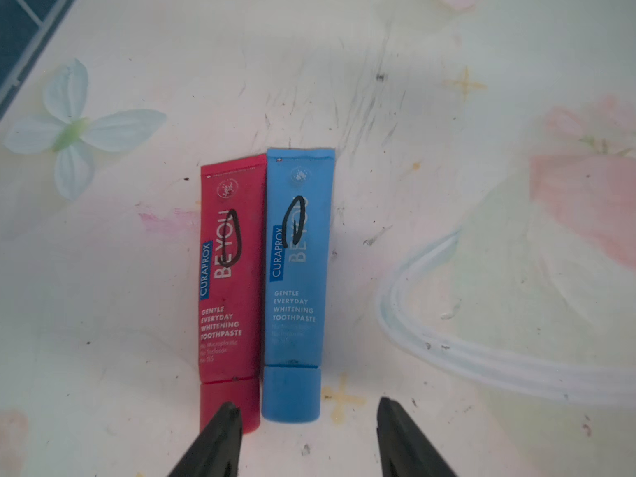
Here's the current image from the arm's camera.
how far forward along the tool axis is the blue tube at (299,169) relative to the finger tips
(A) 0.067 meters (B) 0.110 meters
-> (B)
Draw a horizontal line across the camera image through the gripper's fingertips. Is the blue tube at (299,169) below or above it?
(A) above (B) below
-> (A)
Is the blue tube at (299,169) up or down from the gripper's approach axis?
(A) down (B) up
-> (B)
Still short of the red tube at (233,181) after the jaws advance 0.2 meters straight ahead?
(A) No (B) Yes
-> (A)
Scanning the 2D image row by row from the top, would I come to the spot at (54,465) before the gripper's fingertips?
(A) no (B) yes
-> (A)
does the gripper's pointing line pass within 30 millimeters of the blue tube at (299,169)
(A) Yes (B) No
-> (B)
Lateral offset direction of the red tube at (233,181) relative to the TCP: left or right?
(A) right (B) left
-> (B)
